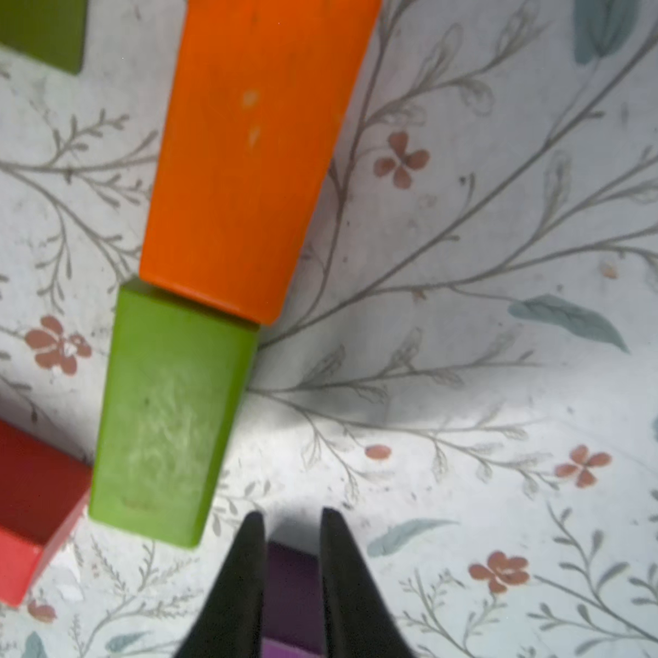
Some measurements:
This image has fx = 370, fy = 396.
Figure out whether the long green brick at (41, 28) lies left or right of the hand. Left
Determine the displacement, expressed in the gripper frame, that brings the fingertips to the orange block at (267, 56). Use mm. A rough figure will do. Left 6 millimeters, up 97 millimeters, forward 10 millimeters
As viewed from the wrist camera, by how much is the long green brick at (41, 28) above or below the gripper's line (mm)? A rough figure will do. Up 104 millimeters
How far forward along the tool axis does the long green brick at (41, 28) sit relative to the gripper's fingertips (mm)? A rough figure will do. ~27 millimeters
